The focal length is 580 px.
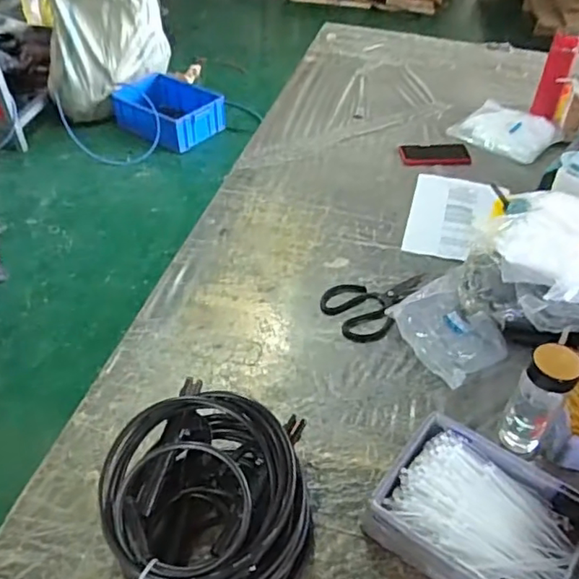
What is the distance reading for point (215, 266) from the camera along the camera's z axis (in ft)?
3.68

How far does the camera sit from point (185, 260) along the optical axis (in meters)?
1.12

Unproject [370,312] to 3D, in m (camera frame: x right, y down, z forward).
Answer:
(0.143, 0.042, 1.009)

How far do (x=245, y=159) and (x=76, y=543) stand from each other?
3.066 ft

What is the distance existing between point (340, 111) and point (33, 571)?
4.195 feet

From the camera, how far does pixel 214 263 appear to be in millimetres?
1127

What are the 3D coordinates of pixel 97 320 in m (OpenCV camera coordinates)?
(-0.663, 0.112, 2.018)

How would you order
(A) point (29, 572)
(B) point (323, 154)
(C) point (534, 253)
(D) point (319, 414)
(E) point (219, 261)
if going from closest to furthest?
(A) point (29, 572) → (D) point (319, 414) → (C) point (534, 253) → (E) point (219, 261) → (B) point (323, 154)

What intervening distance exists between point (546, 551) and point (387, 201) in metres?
0.80

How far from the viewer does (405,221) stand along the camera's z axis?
1.24 m

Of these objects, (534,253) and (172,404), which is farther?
(534,253)

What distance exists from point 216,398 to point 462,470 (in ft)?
1.11

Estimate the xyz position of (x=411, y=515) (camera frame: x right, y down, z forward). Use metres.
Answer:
(0.158, 0.292, 0.721)

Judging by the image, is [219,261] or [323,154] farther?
[323,154]

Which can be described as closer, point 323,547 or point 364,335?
point 323,547

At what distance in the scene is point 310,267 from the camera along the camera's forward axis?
1117 mm

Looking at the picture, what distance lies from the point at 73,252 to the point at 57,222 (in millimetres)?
201

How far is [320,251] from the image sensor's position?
3.789 feet

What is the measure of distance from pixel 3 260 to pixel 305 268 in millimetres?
1569

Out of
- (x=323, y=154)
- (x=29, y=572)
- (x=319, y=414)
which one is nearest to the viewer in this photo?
(x=29, y=572)

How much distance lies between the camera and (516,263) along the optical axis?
988 millimetres

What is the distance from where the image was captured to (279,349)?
961 millimetres

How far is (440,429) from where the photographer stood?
787 mm
